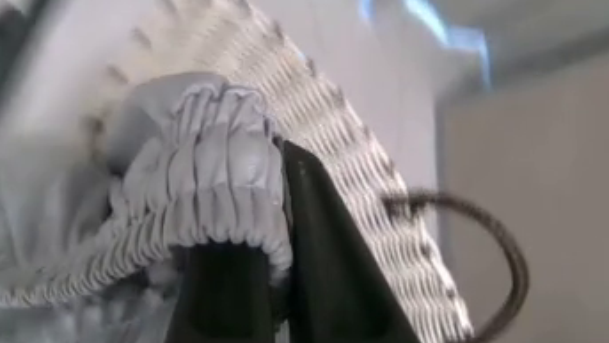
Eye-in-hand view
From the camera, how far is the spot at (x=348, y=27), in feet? 3.9 feet
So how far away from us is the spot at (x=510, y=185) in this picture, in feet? 3.8 feet
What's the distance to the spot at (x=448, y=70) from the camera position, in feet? 4.5 feet
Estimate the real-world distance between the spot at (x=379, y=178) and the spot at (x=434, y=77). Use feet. 2.9 feet
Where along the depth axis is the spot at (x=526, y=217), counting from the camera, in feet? 3.6 feet
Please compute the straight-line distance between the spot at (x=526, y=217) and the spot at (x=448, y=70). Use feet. 1.4 feet
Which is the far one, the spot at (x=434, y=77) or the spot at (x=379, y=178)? The spot at (x=434, y=77)
